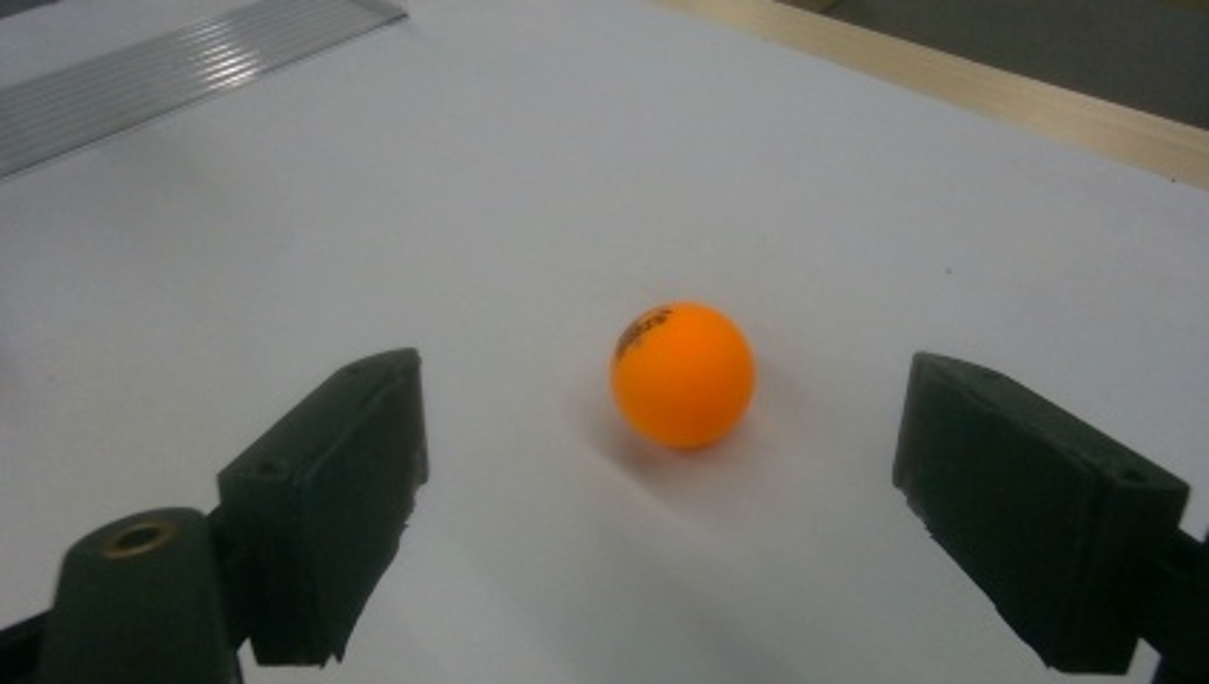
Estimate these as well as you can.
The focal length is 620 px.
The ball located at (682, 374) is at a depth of 16 centimetres.
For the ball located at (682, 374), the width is 4 centimetres.
